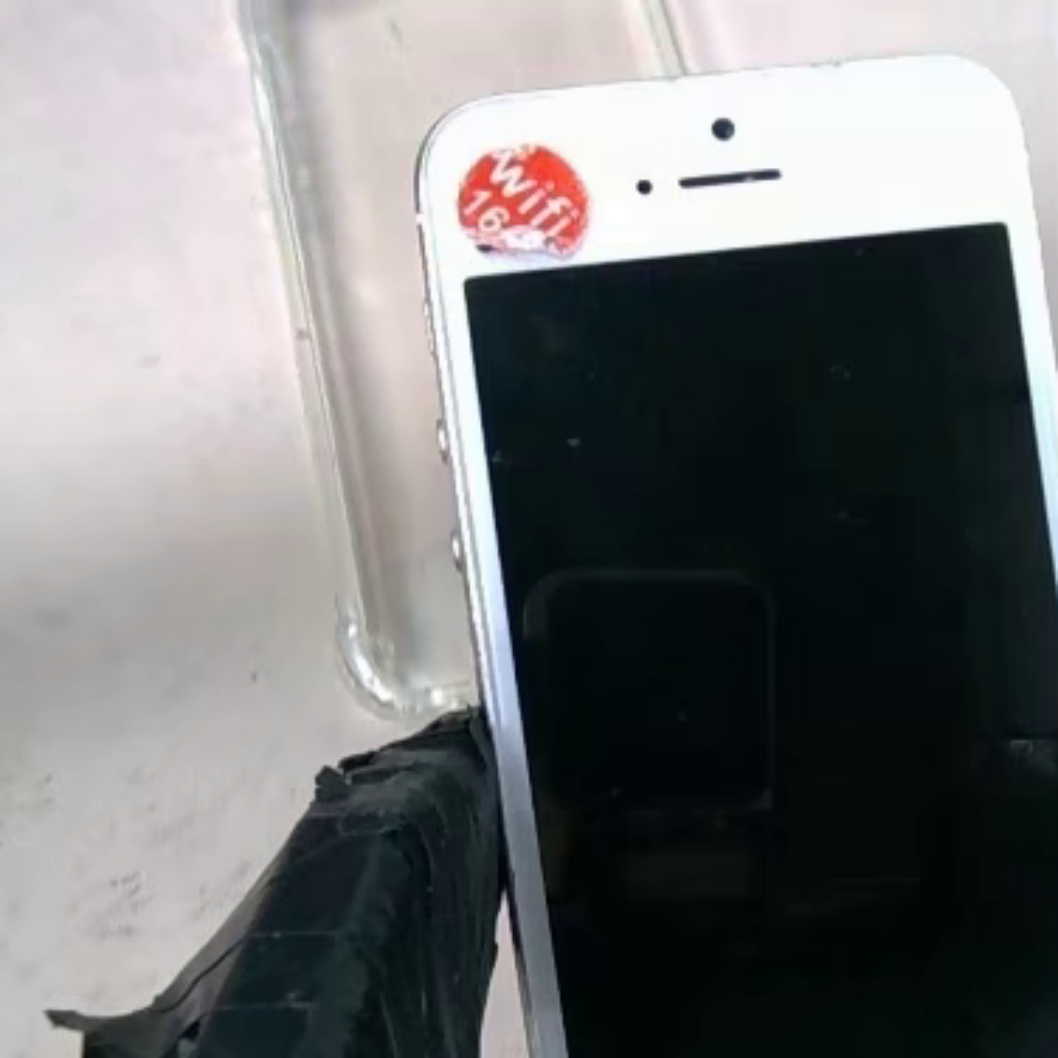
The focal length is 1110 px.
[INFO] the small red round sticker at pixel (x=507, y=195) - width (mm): 12
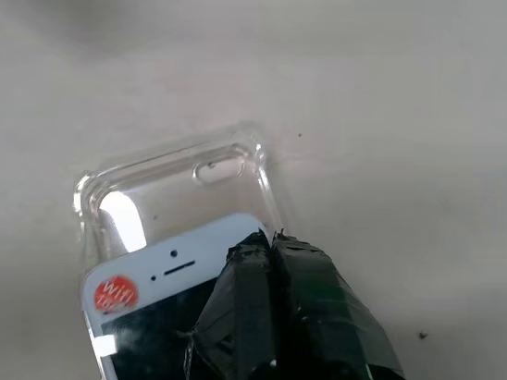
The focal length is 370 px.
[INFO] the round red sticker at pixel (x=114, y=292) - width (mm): 11
